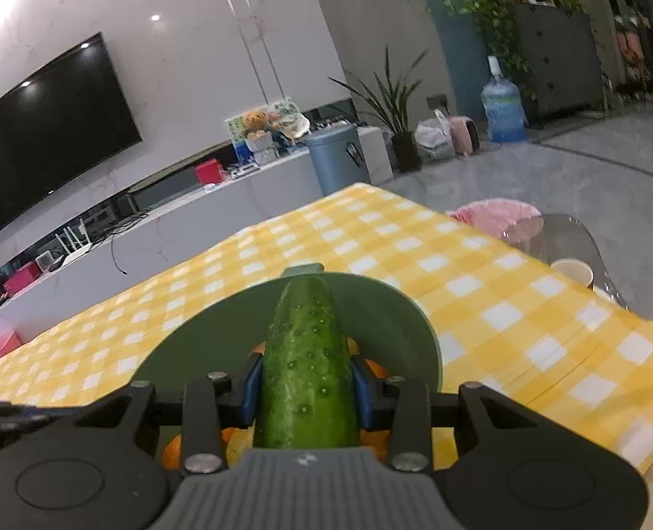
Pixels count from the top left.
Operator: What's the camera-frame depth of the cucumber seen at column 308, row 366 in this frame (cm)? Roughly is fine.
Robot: 11
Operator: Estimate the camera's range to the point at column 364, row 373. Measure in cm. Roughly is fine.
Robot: 11
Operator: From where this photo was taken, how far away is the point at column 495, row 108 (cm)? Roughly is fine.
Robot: 193
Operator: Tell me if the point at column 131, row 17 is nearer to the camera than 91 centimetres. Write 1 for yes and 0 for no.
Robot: 0
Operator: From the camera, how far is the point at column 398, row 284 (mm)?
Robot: 352
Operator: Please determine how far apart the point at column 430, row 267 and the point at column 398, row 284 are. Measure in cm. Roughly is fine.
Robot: 4
